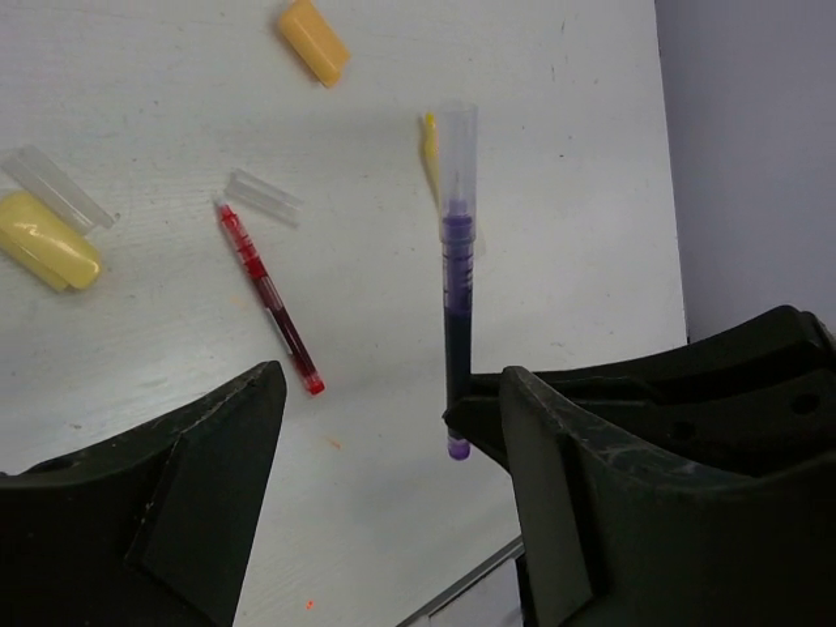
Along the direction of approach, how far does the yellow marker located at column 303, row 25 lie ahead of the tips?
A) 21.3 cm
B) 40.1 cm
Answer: A
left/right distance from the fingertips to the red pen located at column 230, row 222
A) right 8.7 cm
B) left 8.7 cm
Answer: B
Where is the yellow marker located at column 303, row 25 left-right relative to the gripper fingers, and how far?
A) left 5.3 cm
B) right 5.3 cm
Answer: A
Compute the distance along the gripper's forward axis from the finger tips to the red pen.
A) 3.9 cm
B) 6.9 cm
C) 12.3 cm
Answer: C
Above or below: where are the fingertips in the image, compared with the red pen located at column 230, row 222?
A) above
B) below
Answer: B
